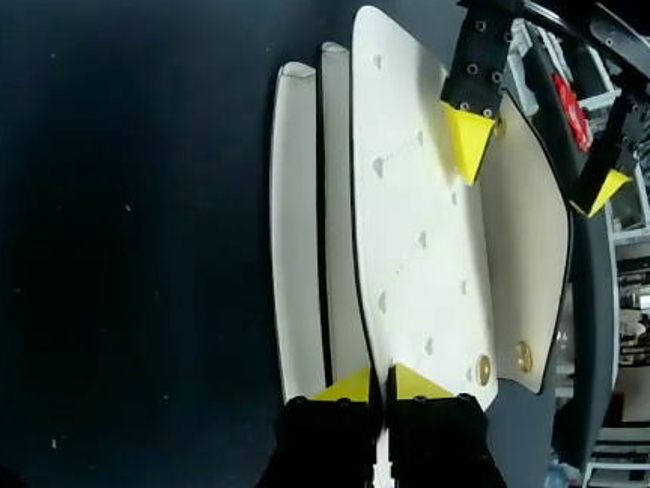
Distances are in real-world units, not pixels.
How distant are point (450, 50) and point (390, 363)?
34.2 centimetres

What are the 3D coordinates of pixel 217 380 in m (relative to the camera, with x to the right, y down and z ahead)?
(-0.046, 0.055, 0.117)

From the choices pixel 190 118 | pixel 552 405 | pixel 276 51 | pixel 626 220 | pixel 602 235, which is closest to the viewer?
pixel 190 118

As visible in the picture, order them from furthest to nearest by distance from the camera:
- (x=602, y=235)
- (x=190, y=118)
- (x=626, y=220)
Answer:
(x=626, y=220) → (x=602, y=235) → (x=190, y=118)

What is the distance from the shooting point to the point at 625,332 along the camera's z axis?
317.5 centimetres

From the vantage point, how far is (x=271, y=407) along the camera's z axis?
128 millimetres

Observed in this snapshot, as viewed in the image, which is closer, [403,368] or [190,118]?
[403,368]

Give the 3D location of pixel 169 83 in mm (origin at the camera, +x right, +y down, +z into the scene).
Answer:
(-74, -72, 120)

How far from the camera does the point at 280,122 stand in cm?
15.0

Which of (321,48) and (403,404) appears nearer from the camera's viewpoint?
(403,404)

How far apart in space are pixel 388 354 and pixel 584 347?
963 millimetres

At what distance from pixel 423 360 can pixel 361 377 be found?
3.5 cm

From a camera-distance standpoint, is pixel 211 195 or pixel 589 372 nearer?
pixel 211 195

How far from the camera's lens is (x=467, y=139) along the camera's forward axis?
0.136 m

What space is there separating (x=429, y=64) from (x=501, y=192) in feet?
0.280

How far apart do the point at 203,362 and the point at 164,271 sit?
1.51 inches

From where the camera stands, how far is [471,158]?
0.464 ft

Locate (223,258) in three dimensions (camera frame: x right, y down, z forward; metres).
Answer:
(-0.043, 0.006, 0.128)

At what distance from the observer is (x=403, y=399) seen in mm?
79

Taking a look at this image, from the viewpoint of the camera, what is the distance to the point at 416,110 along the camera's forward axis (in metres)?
0.135

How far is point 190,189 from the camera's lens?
0.405ft

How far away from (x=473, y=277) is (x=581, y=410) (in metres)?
0.981

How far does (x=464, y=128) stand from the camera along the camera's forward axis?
133 mm
